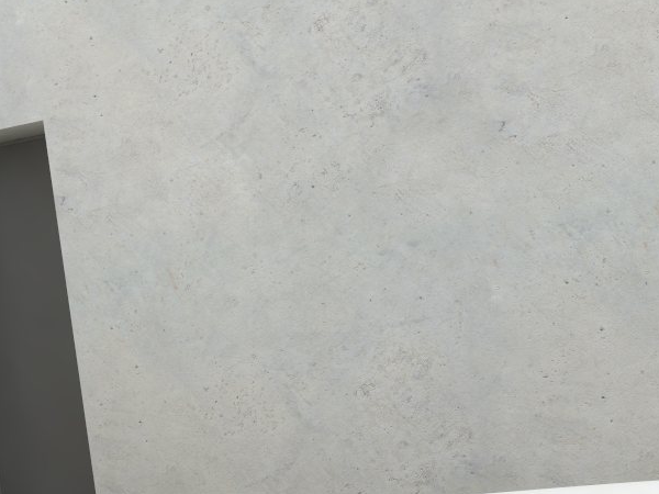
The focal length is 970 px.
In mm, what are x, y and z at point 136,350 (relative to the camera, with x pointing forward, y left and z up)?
(4396, 881, -474)

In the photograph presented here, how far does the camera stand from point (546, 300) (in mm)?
3737

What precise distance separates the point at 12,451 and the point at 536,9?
347 centimetres

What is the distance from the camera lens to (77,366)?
4.94 metres

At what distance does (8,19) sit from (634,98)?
2818 mm

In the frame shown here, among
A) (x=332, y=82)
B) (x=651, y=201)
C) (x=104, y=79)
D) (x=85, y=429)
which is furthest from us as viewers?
(x=85, y=429)

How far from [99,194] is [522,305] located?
1.96m

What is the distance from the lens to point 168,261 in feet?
14.2

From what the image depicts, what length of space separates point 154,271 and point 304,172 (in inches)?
33.4

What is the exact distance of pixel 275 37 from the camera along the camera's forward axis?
408cm

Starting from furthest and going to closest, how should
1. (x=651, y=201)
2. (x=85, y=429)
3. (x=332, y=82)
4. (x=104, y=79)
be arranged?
(x=85, y=429) → (x=104, y=79) → (x=332, y=82) → (x=651, y=201)

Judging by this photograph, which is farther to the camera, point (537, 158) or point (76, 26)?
point (76, 26)

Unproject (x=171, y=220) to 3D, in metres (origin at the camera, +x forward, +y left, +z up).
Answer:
(4.30, 0.70, 0.12)

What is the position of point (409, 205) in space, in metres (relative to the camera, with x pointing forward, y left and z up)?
(3.91, -0.31, 0.16)

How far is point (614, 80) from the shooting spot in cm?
362

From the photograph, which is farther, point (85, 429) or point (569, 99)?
point (85, 429)

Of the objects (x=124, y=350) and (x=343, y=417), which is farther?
(x=124, y=350)

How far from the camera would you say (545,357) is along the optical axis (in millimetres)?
3747

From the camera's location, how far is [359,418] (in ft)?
13.2

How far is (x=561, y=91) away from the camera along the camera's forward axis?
12.1 ft

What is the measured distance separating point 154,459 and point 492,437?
5.13 ft

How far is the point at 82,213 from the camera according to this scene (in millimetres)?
4463

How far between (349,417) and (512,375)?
703mm
